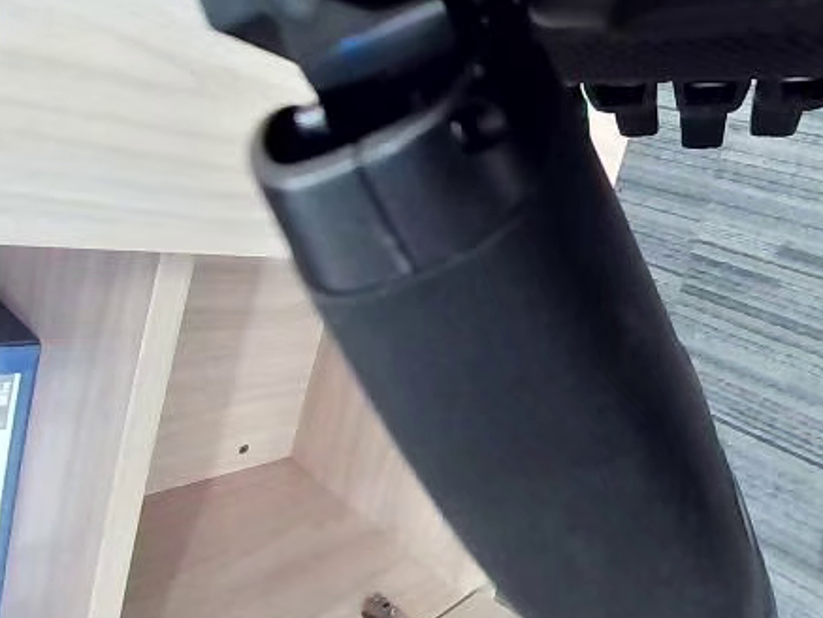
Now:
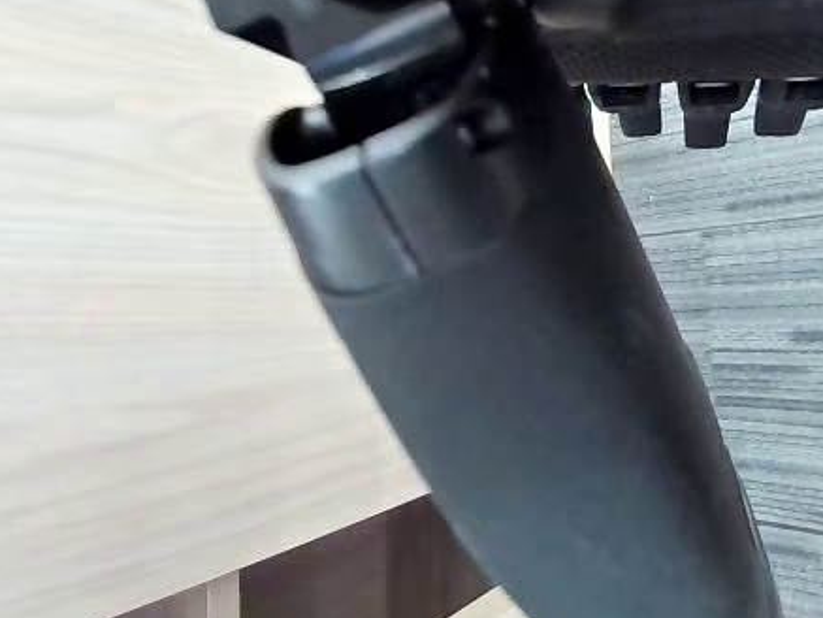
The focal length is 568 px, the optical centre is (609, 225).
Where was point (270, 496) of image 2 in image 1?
[255, 193]
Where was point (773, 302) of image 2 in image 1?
[772, 212]
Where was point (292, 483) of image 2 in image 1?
hidden
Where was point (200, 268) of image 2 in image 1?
out of view
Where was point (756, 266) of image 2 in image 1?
[769, 173]
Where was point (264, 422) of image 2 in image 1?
hidden
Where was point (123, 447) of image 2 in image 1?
[121, 74]
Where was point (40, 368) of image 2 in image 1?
out of view
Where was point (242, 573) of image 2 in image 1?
[204, 262]
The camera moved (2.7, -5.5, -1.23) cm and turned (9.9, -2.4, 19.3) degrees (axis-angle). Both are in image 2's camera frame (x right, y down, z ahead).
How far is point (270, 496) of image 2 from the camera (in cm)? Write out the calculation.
Match in image 1: (255, 193)
Lens distortion: small
Corrected for the turn = (255, 193) rotated by (-9.9, 2.4, -19.3) degrees = (305, 404)
Shift in y = 404 - 496 = -92 px
Pixels from centre = 404 - 225 = 179 px
Depth = (focal length · move down - pixels from centre · move ahead) / shift = (568 · (-5.5) - 179 · (-1.23)) / (-92) = (-3124 - (-220.17)) / (-92) = -2903.83 / (-92) = 31.6 cm
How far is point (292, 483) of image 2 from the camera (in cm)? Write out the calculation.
Match in image 1: hidden, so can't triangulate
Estimated depth ≈ 33.0 cm
